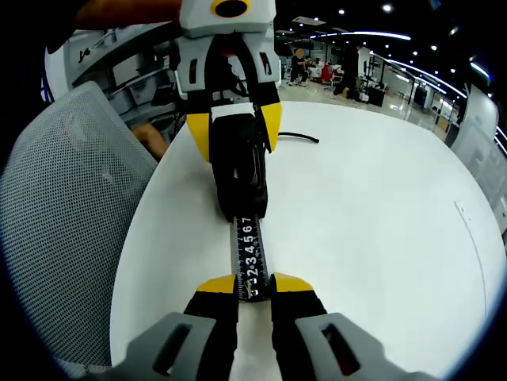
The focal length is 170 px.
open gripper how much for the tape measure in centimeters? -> about 2.3 cm
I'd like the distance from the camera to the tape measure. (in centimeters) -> about 11.5 cm
